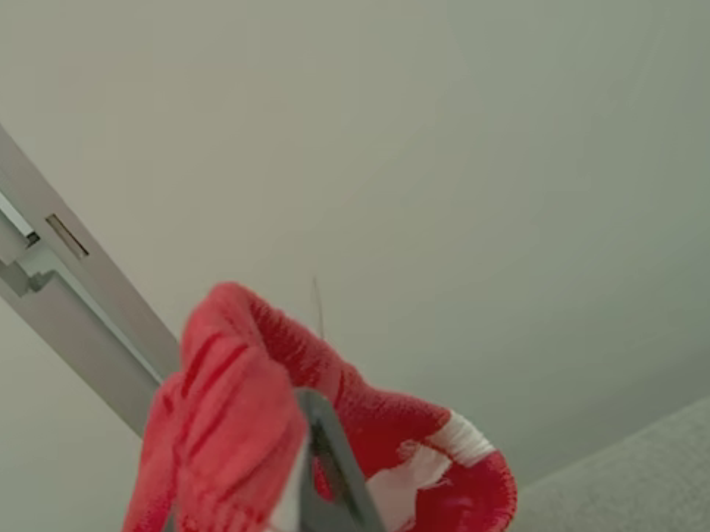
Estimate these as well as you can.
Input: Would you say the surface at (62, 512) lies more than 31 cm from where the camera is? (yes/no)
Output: Yes.
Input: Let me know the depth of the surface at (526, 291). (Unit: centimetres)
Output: 53.4 cm.
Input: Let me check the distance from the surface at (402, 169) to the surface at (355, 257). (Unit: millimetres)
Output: 65 mm.
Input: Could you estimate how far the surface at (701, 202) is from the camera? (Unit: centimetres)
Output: 52.7 cm.
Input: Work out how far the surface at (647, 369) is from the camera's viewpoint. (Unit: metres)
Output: 0.576 m.
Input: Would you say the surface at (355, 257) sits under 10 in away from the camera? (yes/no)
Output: No.
